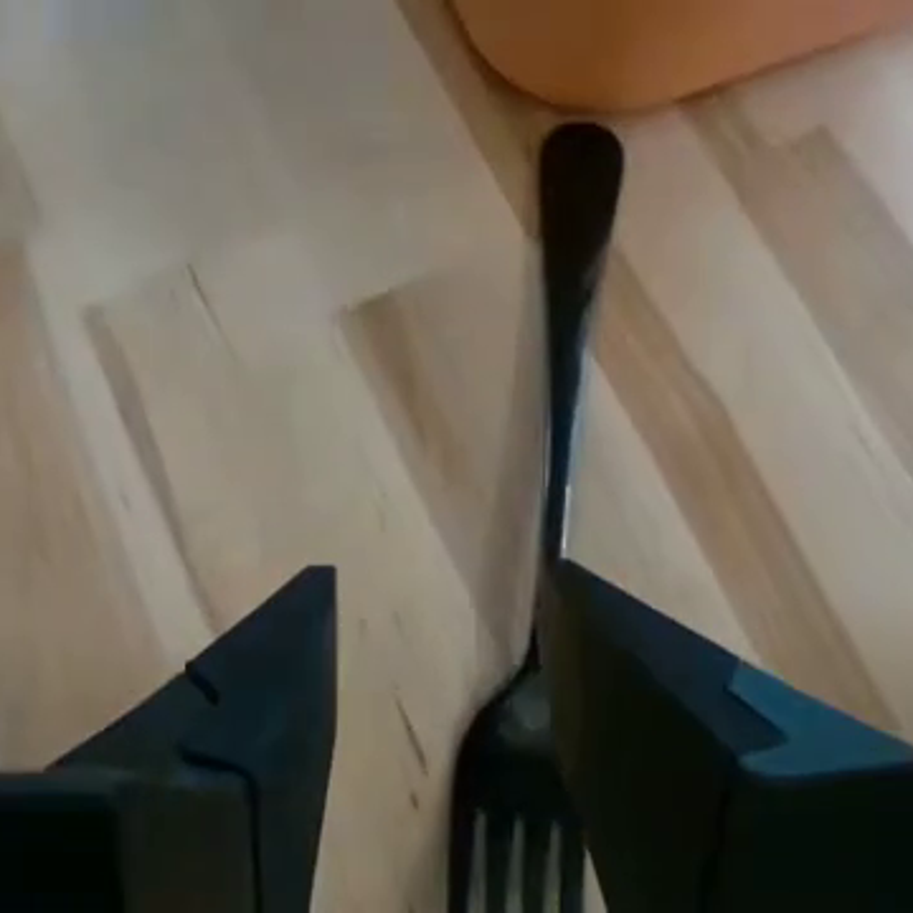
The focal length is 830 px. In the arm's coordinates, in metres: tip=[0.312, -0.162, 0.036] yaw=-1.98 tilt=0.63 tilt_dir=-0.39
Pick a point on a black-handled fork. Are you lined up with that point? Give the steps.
Black-handled fork: pixel (556, 457)
Going straight down, the gripper lands at: (422, 623)
Offset right in the picture ≈ 0.026 m
Offset up in the picture ≈ 0.032 m
Picture right, in the arm's axes = (cos(yaw), sin(yaw)) = (cos(-1.98), sin(-1.98)) = (-0.398, -0.917)
Picture up, in the arm's axes = (-sin(yaw), cos(yaw)) = (0.917, -0.398)
Move = offset right × picture right + offset up × picture up = 0.026 × (-0.398, -0.917) + 0.032 × (0.917, -0.398) = (0.019, -0.037) m
Goal = tip + move = (0.312, -0.162) + (0.019, -0.037) = (0.331, -0.199) m
Length of the move = √(0.019² + (-0.037)²) = 0.042 m
Lined up (within 0.02 m)? 0.042 ≥ 0.02, so no
